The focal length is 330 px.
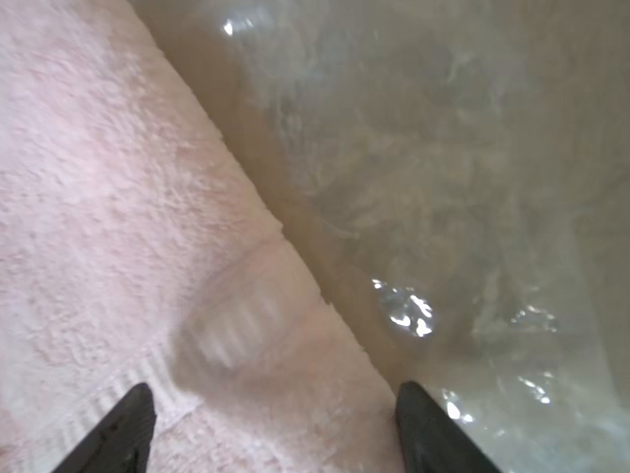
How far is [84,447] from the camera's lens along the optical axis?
2.62 inches

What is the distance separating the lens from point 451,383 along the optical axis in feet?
0.397

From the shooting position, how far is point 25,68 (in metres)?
0.080

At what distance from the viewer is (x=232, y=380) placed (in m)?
0.098

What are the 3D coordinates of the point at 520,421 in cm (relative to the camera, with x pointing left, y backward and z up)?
(-6.4, -11.9, -5.4)

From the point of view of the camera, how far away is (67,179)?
88mm

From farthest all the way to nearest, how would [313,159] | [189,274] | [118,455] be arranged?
1. [313,159]
2. [189,274]
3. [118,455]

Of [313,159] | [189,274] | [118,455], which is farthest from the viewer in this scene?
[313,159]

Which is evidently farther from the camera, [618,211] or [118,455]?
[618,211]

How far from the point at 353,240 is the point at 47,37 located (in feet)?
0.352

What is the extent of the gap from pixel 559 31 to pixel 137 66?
11.6 centimetres

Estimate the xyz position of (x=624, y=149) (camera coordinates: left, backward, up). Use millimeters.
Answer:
(-82, -99, 22)

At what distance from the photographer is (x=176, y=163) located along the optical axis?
8.8cm

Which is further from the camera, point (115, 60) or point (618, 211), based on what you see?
point (618, 211)

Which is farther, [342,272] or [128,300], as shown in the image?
[342,272]

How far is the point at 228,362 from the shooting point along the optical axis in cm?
9.7

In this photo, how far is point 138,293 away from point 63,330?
3.2 cm

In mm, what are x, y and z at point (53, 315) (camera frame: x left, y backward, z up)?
(87, -101, -24)

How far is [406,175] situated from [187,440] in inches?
4.08

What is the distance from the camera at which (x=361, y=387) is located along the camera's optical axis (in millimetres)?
99

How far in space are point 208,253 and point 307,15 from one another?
79 mm

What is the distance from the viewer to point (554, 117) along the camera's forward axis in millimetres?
100

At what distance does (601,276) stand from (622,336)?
17 mm
